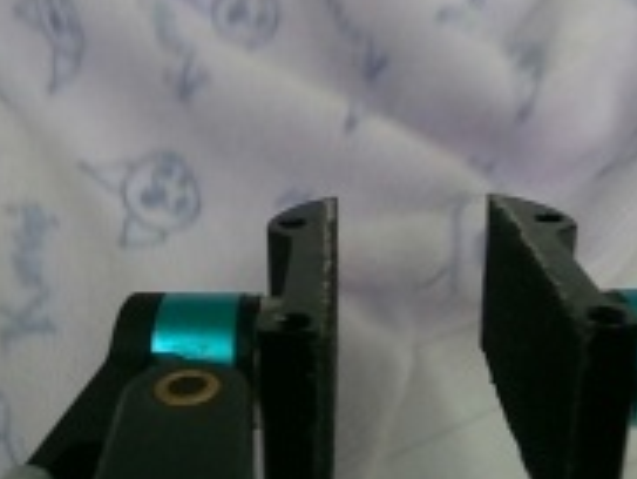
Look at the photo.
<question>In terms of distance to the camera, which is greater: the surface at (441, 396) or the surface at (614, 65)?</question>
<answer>surface at (614, 65)</answer>
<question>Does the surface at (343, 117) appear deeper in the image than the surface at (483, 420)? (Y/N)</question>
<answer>Y</answer>
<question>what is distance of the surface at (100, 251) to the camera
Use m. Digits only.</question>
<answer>0.158</answer>
